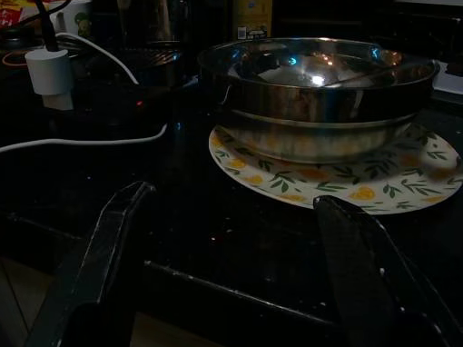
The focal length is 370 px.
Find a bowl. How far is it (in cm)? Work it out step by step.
Location: (298, 99)
Endpoints: (212, 100), (428, 100)
Size in the image = 428 - 212 = 216 px
True size ≈ 14.0 cm
Distance = focal length * true size / size in the image = 370 * 14.0 / 216 = 24.0 cm
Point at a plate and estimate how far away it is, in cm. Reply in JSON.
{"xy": [413, 173], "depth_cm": 25.9}
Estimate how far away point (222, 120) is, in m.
0.27
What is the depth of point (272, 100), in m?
0.23
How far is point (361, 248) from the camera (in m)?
0.08
